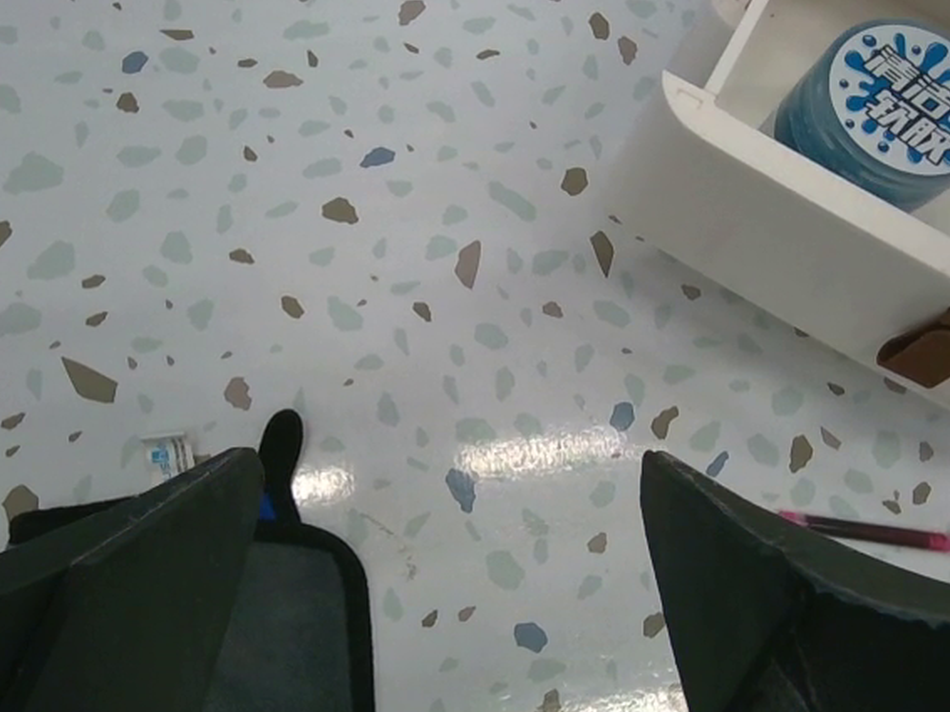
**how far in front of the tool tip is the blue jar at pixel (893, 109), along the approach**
Approximately 124mm.

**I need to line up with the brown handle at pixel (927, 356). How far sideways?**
Approximately 165mm to the right.

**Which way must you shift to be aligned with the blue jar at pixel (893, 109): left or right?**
It's right for the blue jar at pixel (893, 109).

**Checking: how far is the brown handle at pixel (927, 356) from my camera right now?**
Roughly 229mm.

